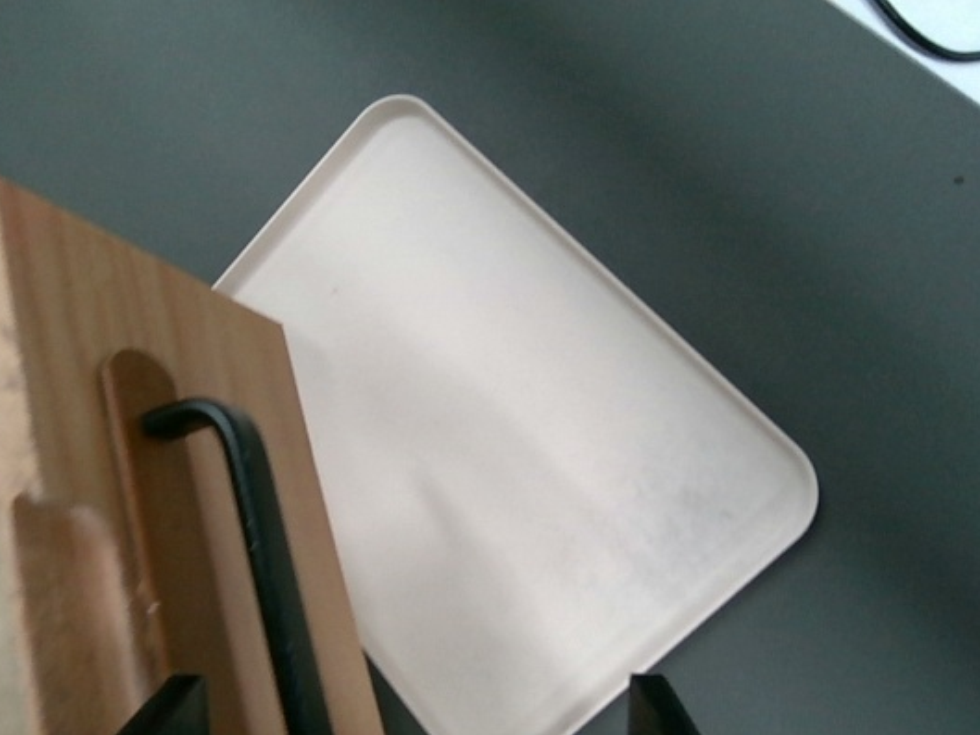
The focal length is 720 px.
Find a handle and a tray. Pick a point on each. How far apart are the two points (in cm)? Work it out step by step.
Handle: pixel (271, 591), depth ≈ 18.3 cm
Tray: pixel (540, 480), depth ≈ 43.2 cm
Offset in the image plane ≈ 10.0 cm
Depth offset = 43.2 - 18.3 = 24.9 cm
Total distance = sqrt(offset in the image plane^2 + depth offset^2) = sqrt(10.0^2 + 24.9^2) = 26.8 cm
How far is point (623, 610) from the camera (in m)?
0.41
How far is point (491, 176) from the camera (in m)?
0.46
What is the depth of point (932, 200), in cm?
37.6
